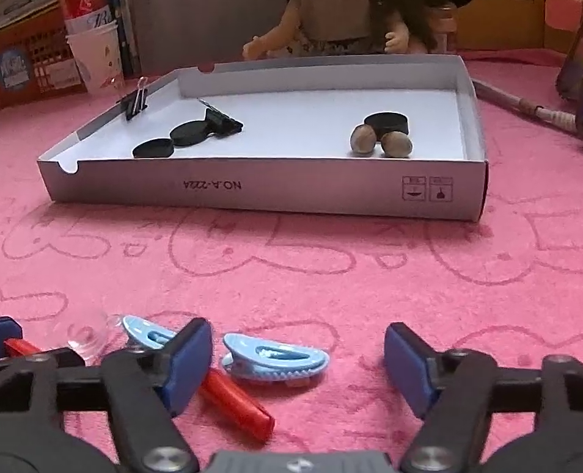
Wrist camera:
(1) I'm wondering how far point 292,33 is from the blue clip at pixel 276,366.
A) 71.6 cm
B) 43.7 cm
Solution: B
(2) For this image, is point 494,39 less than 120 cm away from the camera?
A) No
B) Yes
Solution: B
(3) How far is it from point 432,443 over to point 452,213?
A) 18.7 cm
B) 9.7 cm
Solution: A
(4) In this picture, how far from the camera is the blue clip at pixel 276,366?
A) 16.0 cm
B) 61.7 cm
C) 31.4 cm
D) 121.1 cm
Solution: A
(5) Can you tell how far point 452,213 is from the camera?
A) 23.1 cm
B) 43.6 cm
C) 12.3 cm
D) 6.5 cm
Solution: A
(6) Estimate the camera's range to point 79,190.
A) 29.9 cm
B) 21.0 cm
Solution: A
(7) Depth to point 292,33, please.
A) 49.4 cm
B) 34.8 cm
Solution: A
